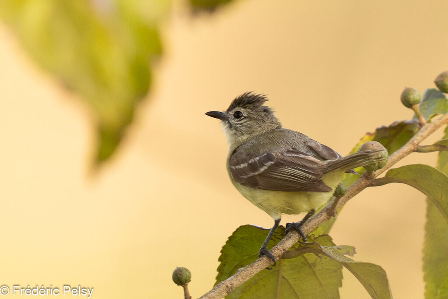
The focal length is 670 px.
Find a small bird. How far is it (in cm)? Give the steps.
Position in the image: (280, 163)
Edges: (208, 112), (327, 201)
Size in the image = √((327 − 208)² + (201 − 112)²) = 149 px
Actual size ≈ 7.6 cm
Distance from the camera = focal length × actual size / size in the image = 670 × 7.6 / 149 = 34.2 cm
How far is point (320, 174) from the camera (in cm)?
31.2
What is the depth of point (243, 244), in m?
0.281
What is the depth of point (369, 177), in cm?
27.8
